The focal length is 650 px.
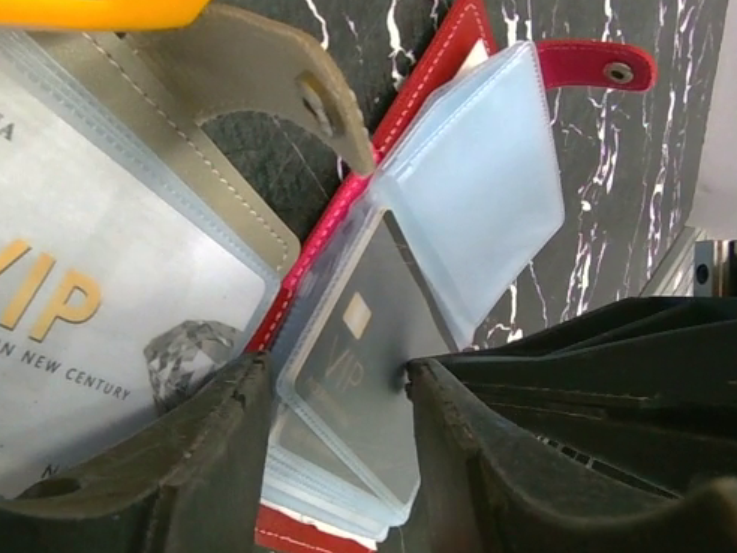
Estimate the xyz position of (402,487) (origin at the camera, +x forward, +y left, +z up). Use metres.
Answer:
(0.207, -0.011, -0.068)

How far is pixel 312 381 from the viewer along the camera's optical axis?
0.15 m

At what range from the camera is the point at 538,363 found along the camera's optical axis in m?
0.16

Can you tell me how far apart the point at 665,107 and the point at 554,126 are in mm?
177

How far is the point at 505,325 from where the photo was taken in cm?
28.4

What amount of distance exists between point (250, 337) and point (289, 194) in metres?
0.04

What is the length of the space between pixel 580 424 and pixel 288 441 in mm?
69

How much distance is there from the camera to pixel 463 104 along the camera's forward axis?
0.17 meters

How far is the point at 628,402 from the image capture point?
149mm

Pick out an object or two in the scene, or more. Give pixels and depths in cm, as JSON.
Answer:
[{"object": "grey card holder", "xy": [235, 74], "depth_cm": 10.2}, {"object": "grey credit card", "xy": [348, 360], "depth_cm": 16.4}]

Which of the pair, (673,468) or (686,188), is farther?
(686,188)

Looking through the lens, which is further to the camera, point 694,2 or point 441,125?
point 694,2

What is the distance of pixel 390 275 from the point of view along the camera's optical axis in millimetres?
171

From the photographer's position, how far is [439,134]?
0.17 meters

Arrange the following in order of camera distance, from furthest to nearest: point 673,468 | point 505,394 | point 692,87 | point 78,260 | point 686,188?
point 686,188 > point 692,87 > point 505,394 > point 673,468 > point 78,260

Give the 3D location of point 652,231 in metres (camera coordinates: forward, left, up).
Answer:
(0.467, -0.202, 0.032)

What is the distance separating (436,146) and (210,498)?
0.11m

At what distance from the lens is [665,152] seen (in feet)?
1.43
